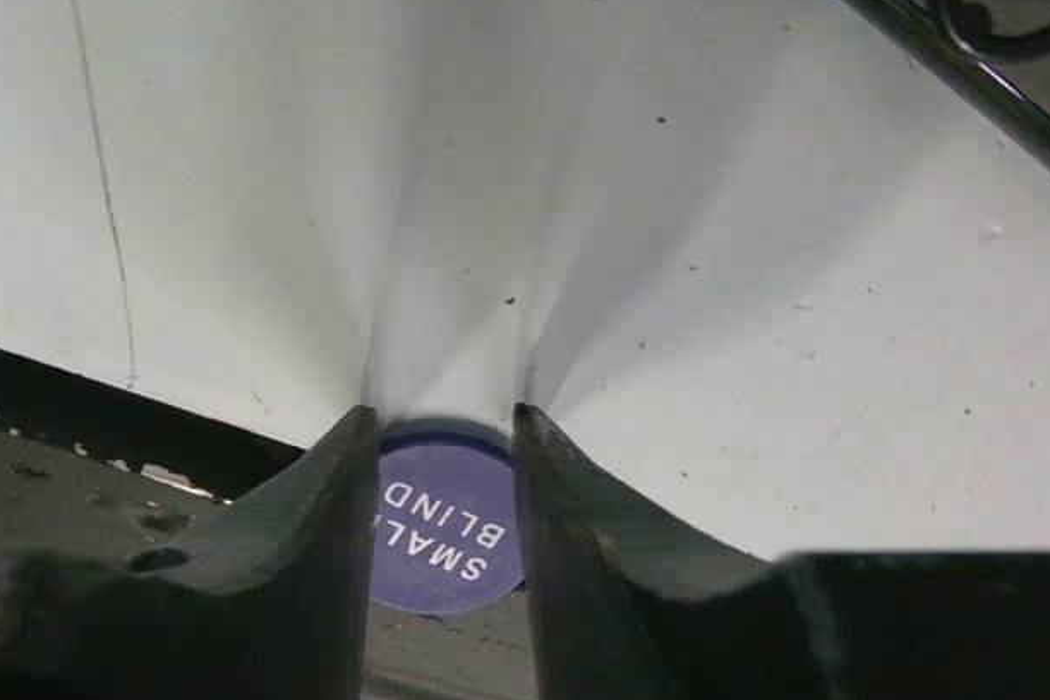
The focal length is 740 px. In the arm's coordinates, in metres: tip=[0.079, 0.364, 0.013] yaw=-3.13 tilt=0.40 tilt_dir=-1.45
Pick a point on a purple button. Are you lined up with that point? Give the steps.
Purple button: pixel (445, 555)
Where the gripper would land: (446, 418)
Gap right in the image ≈ 0.000 m
Gap up in the image ≈ -0.035 m
Image right, in the arm's axes = (cos(yaw), sin(yaw)) = (cos(-3.13), sin(-3.13)) = (-1.000, -0.012)
Image up, in the arm's axes = (-sin(yaw), cos(yaw)) = (0.012, -1.000)
Move = gap right * image right + gap up * image up = 0.000 * (-1.000, -0.012) + (-0.035) * (0.012, -1.000) = (0.000, 0.035) m
Target = tip + move = (0.079, 0.364) + (0.000, 0.035) = (0.079, 0.399) m
Length of the move = sqrt(0.000^2 + 0.035^2) = 0.035 m
Lined up (within 0.02 m)? 0.035 >= 0.02, so no
